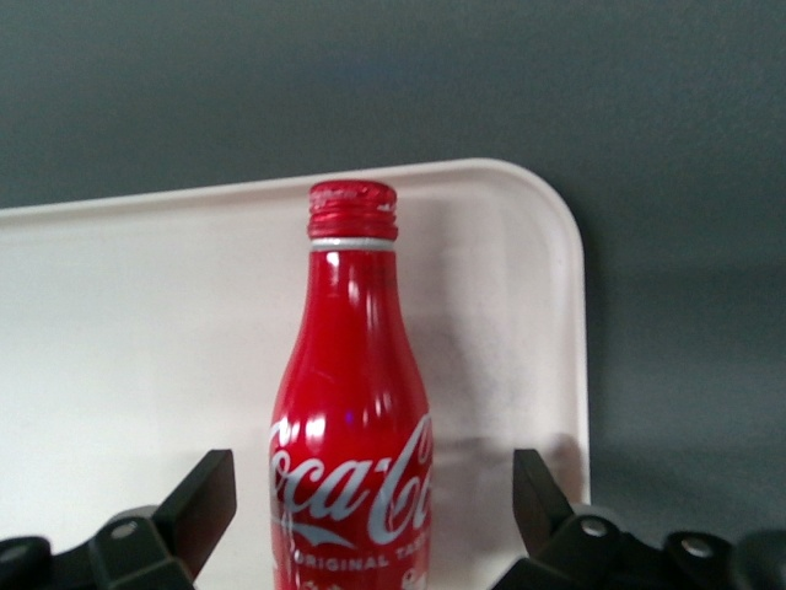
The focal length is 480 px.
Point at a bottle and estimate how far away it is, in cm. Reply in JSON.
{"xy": [350, 430], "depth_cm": 13.2}
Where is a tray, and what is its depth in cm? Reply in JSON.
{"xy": [151, 307], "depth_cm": 20.5}
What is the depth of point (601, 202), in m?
0.163
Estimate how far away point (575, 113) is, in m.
0.164
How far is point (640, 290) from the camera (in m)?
0.161
